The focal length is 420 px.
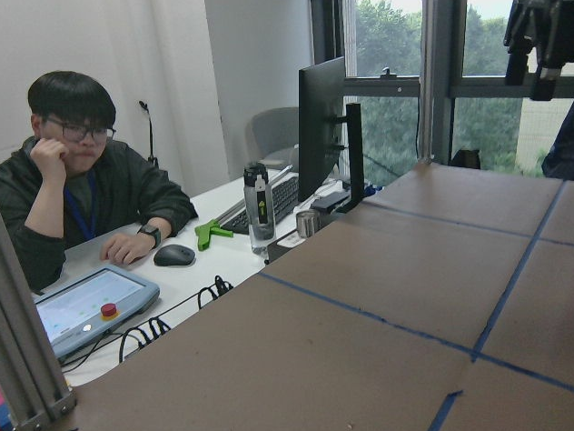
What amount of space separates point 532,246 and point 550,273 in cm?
10.1

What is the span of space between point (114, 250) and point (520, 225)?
0.949 meters

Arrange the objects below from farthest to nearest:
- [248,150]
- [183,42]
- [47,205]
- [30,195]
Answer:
[248,150], [183,42], [30,195], [47,205]

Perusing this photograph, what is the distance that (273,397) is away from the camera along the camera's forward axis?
52.5 cm

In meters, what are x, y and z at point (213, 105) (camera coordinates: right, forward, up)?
(-0.404, 2.341, 0.605)

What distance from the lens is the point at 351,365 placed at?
22.24 inches

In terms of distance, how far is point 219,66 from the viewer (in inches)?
89.65

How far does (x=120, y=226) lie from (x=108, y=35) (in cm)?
164.9

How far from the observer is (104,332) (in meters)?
0.808

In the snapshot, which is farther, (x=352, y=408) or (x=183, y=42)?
(x=183, y=42)

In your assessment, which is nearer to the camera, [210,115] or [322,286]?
[322,286]

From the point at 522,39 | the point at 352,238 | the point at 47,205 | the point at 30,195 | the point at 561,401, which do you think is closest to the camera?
the point at 561,401

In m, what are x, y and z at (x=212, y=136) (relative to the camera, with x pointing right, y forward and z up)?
(-0.426, 2.436, 0.452)

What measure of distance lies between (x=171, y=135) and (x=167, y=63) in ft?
1.385

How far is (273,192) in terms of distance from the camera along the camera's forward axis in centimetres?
147.9

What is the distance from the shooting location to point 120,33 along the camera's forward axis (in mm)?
2438

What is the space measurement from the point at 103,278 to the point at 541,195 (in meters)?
1.083

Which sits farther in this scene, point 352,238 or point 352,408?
point 352,238

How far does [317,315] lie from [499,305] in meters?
0.283

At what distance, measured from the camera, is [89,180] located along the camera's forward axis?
1187mm

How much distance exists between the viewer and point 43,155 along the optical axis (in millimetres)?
979

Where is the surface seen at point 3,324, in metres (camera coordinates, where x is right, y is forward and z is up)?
(-0.306, 0.453, -0.117)

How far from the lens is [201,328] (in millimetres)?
661
